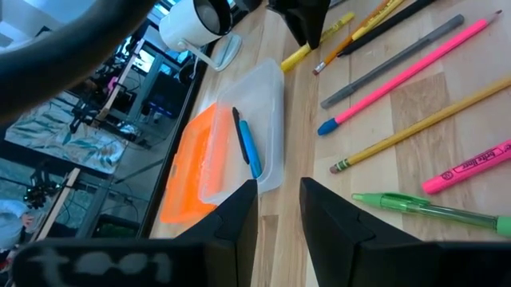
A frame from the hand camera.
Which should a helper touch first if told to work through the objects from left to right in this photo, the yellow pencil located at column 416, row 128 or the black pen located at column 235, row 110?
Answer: the black pen
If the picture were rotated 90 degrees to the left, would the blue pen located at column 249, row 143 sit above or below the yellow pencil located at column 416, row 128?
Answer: below
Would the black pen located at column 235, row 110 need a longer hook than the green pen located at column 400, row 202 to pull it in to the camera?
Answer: yes
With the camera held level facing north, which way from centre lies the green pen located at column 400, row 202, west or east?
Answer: east
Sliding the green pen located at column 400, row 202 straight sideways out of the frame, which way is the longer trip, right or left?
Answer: left
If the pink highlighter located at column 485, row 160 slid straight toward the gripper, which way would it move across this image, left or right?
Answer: left
